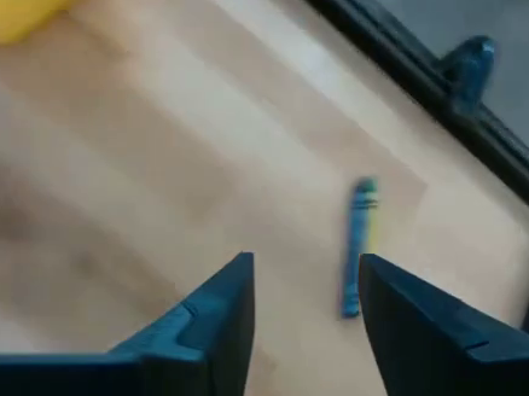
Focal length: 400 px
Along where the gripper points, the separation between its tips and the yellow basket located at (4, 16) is 110 mm.
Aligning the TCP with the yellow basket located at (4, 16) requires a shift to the left.
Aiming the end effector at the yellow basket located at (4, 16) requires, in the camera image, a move up.
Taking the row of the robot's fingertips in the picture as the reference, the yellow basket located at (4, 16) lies above it.
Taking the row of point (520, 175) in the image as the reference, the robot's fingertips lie below it.
